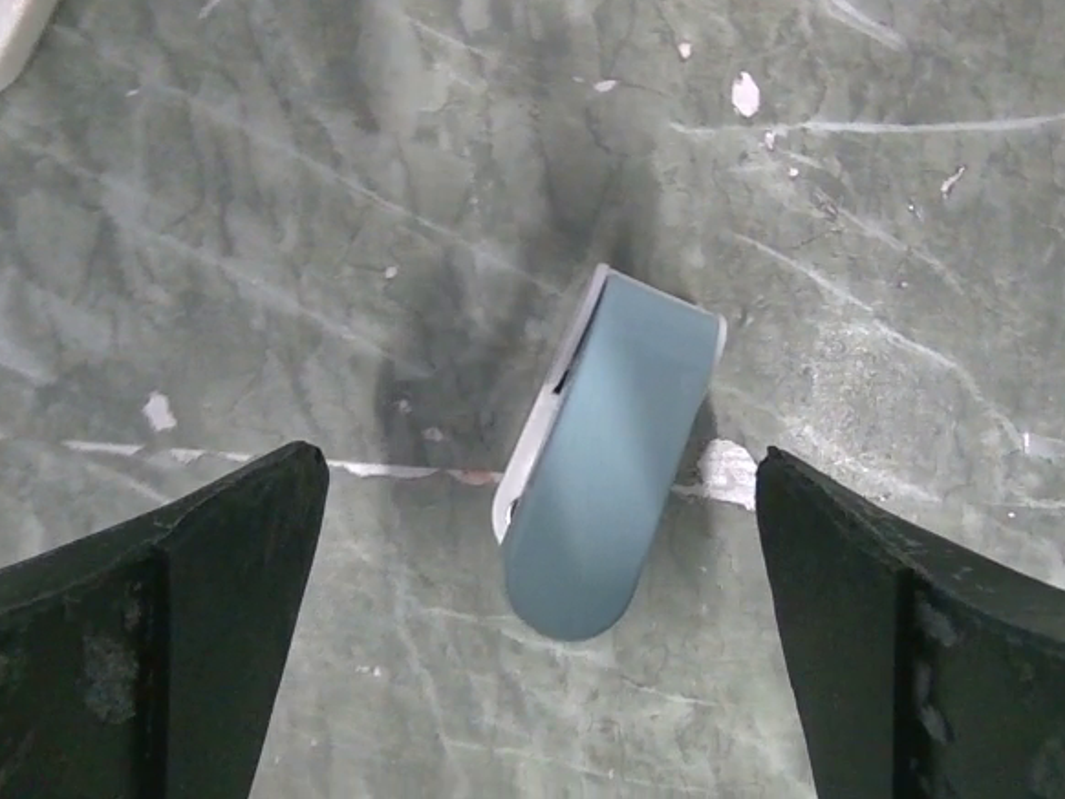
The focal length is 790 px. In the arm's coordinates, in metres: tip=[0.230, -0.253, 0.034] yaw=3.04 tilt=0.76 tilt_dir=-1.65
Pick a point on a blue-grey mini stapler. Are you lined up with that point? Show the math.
Blue-grey mini stapler: at (610, 465)
Going straight down, the gripper lands at: (536, 461)
Error right in the picture ≈ 0.014 m
Error up in the picture ≈ 0.005 m
Picture right, in the arm's axes = (cos(yaw), sin(yaw)) = (cos(3.04), sin(3.04)) = (-0.995, 0.101)
Picture up, in the arm's axes = (-sin(yaw), cos(yaw)) = (-0.101, -0.995)
Move = error right · picture right + error up · picture up = 0.014 · (-0.995, 0.101) + 0.005 · (-0.101, -0.995) = (-0.014, -0.004) m
Goal = tip + move = (0.230, -0.253) + (-0.014, -0.004) = (0.216, -0.257) m
Length of the move = √((-0.014)² + (-0.004)²) = 0.015 m
Lined up (within 0.02 m)? 0.015 < 0.02, so yes
